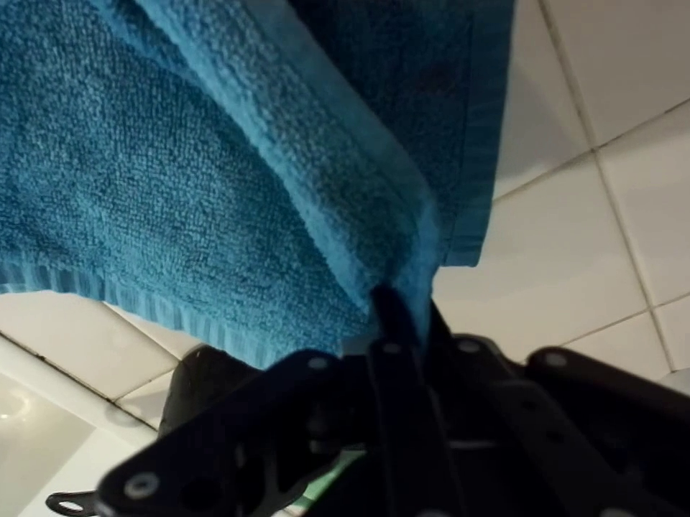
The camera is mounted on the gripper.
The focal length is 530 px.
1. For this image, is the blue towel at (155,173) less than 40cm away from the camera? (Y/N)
Y
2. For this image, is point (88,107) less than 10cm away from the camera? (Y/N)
N
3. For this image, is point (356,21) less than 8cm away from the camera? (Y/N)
N
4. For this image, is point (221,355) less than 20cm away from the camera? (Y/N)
N
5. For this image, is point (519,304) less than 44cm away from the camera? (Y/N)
Y
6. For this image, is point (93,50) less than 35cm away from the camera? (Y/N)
Y
